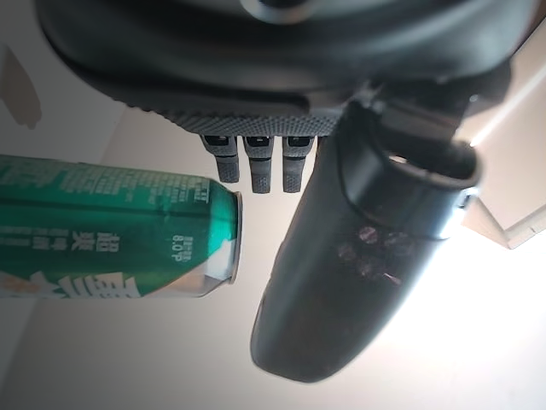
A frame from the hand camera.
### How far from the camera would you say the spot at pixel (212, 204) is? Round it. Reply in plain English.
The camera's distance to the spot at pixel (212, 204) comes out to 12 cm.

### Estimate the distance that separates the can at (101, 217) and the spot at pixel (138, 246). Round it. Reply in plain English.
The segment joining the can at (101, 217) and the spot at pixel (138, 246) has a length of 2 cm.

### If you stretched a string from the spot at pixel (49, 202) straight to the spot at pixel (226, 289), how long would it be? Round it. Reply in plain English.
The spot at pixel (49, 202) and the spot at pixel (226, 289) sit about 23 cm from each other.

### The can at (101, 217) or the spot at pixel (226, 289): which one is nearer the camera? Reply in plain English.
Measured from the camera, the closer of the can at (101, 217) and the spot at pixel (226, 289) is the can at (101, 217).

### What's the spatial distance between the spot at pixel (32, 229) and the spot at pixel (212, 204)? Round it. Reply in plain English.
Going straight from the spot at pixel (32, 229) to the spot at pixel (212, 204) covers 6 cm.

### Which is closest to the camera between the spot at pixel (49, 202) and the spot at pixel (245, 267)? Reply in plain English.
Looking at the spot at pixel (49, 202) and the spot at pixel (245, 267), what sits nearer the lens is the spot at pixel (49, 202).

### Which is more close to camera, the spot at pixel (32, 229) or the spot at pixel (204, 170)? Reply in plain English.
Weighing the spot at pixel (32, 229) against the spot at pixel (204, 170) for camera distance, the nearer is the spot at pixel (32, 229).

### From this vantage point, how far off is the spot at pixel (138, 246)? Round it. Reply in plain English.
The distance between the lens and the spot at pixel (138, 246) is 10 cm.

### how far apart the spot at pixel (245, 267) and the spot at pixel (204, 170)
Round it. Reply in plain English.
The 3D distance between the spot at pixel (245, 267) and the spot at pixel (204, 170) comes to 17 cm.

